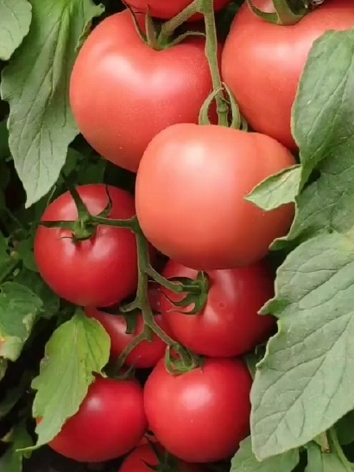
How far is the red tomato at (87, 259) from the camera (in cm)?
55.4
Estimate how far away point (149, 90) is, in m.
0.414
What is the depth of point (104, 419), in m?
0.582
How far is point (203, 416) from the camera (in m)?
0.546
